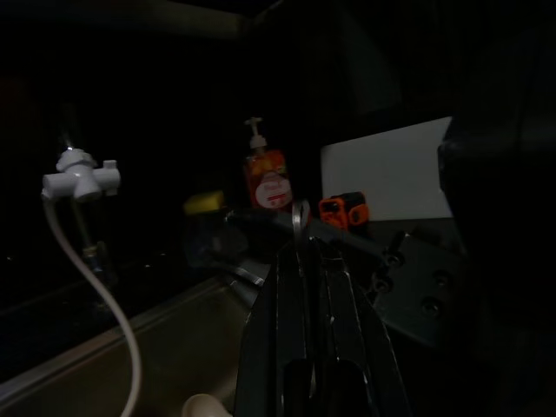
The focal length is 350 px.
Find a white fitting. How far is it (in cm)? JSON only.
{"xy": [81, 177], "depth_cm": 42.1}
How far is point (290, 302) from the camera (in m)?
0.08
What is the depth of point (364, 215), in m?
0.69
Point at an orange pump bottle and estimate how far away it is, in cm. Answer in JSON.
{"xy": [266, 177], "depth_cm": 71.7}
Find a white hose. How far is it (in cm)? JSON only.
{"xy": [127, 329], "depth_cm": 53.5}
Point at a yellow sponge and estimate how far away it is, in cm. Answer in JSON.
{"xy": [205, 201], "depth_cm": 70.6}
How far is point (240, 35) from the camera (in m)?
0.87
